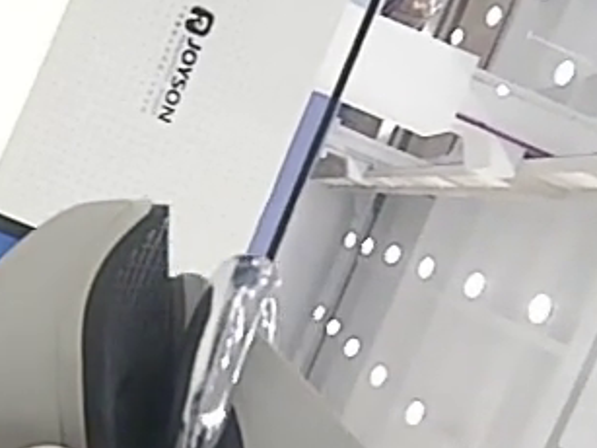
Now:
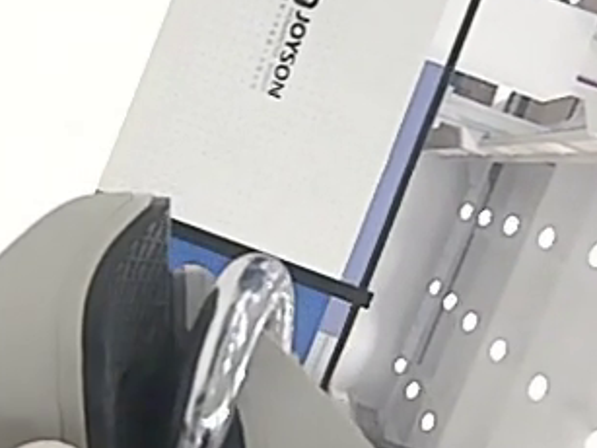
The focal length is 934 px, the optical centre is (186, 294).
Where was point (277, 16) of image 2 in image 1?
[168, 42]
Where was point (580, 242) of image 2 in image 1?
[457, 273]
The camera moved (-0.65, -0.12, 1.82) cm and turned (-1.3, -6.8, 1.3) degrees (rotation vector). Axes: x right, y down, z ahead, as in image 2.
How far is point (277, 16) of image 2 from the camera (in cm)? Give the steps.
Match in image 1: (168, 42)
Lens distortion: small
Without the rotation = (168, 42) rotated by (1.3, 6.8, -1.3) degrees = (273, 17)
Parallax in x = 273 - 277 = -4 px, too small to triangulate
Depth by eye: about 307.9 cm
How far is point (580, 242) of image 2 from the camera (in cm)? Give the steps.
Match in image 1: (457, 273)
Lens distortion: small
Without the rotation = (457, 273) rotated by (1.3, 6.8, -1.3) degrees = (582, 243)
Parallax in x = 582 - 580 = 2 px, too small to triangulate
Depth by eye: about 886.1 cm
